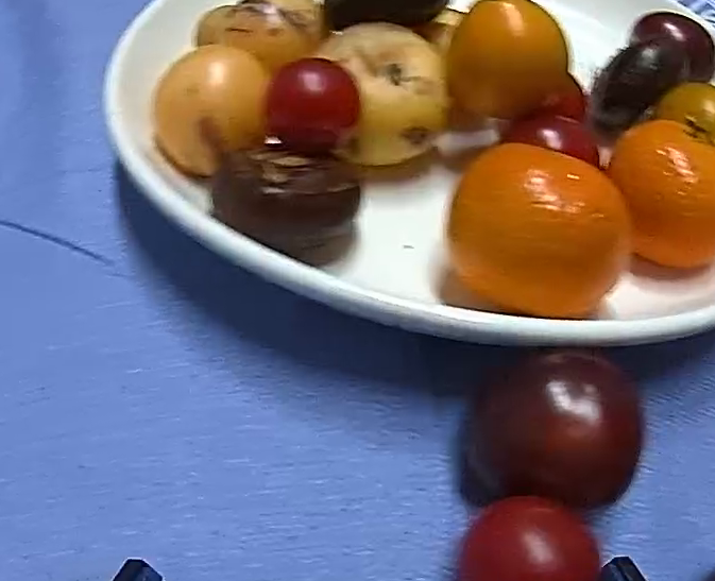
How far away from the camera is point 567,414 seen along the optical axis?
127 mm

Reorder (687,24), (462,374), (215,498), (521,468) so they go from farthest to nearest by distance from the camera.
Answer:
1. (687,24)
2. (462,374)
3. (215,498)
4. (521,468)

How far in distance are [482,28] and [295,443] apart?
127 millimetres

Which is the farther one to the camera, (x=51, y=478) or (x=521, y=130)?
(x=521, y=130)

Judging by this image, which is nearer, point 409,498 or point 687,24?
point 409,498

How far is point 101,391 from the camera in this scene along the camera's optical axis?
0.550 ft

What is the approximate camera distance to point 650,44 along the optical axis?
0.211 meters

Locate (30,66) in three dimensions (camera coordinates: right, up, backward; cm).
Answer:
(-16.2, 11.7, -28.5)

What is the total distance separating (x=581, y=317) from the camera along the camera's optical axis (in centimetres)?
16.5

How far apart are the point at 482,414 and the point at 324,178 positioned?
0.242 ft

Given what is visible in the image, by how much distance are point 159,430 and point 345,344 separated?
5.5 cm

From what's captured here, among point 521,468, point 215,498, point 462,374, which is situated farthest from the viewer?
point 462,374

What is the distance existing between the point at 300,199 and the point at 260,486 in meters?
0.072

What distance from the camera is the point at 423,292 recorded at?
0.179 metres

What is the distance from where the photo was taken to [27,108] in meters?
0.259

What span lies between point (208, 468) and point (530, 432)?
0.078 m

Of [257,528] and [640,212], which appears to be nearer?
[257,528]

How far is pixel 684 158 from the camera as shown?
169mm

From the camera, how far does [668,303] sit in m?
0.176

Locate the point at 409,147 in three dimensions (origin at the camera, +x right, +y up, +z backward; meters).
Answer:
(0.015, 0.043, -0.192)

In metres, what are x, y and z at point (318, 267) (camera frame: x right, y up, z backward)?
(-0.011, 0.007, -0.181)

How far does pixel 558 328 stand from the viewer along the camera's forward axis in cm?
13.7

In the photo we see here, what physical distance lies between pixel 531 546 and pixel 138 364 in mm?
114
